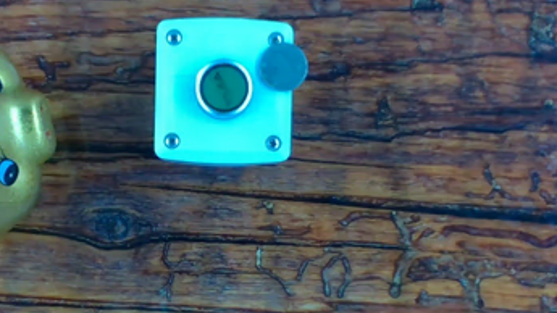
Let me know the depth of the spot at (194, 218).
44.3 centimeters

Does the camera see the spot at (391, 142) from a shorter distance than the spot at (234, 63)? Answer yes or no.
No

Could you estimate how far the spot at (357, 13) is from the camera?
45.8 centimeters

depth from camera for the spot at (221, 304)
44.3 centimeters

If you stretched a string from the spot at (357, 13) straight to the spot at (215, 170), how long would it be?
12.9 centimeters

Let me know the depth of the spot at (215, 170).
44.6 centimeters

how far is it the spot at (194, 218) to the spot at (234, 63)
11.9 centimeters

